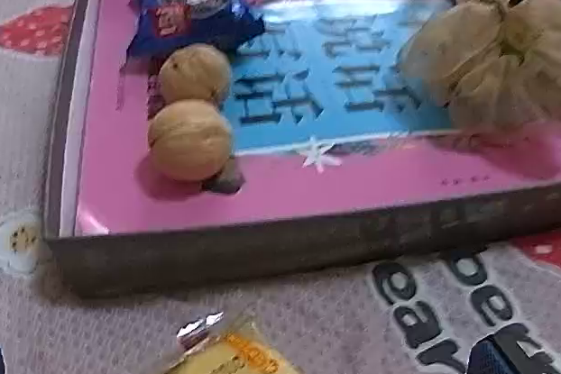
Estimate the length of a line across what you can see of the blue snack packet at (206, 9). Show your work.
True span ≈ 5.9 cm
Endpoints: (138, 14), (252, 7)
Span in pixels = √((252 − 138)² + (14 − 7)²) = 114 px
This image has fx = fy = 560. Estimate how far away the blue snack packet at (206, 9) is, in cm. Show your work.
Depth = focal length × true span ÷ span in pixels = 560 × 5.9 ÷ 114 = 29.0 cm
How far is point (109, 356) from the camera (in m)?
0.182
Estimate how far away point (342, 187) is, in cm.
22.9
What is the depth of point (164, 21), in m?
0.277
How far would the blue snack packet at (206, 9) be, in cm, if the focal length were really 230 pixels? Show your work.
Depth = focal length × true span ÷ span in pixels = 230 × 5.9 ÷ 114 = 11.9 cm
